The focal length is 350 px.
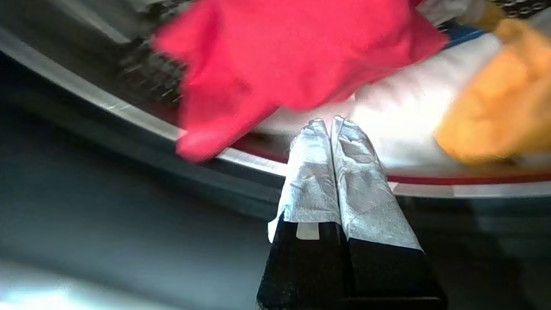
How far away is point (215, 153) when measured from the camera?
0.228m

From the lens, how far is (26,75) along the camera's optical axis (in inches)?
8.11

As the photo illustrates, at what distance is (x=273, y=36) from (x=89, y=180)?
0.130 meters

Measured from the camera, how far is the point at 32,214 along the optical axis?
18.7 cm

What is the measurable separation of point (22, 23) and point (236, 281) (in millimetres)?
204

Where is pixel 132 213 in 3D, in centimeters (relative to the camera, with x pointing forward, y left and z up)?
(20.3, 7.9, -3.2)

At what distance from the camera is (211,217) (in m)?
0.207

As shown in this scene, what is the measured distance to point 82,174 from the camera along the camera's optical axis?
0.204 metres

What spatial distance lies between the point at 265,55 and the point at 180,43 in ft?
0.255

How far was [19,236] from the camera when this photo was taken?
0.182m

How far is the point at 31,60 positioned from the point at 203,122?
0.102 m

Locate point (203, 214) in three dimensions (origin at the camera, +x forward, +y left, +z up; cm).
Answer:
(20.8, 4.1, -3.4)

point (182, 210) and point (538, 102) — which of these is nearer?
point (538, 102)

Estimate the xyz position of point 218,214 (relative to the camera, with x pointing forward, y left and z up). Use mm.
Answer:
(209, 33, -35)

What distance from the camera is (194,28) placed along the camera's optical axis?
9.23 inches

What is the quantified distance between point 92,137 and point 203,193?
7.3 cm

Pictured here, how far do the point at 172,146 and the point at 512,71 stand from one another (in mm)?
198

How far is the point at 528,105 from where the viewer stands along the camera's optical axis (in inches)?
6.29

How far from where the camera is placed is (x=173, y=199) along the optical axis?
212mm
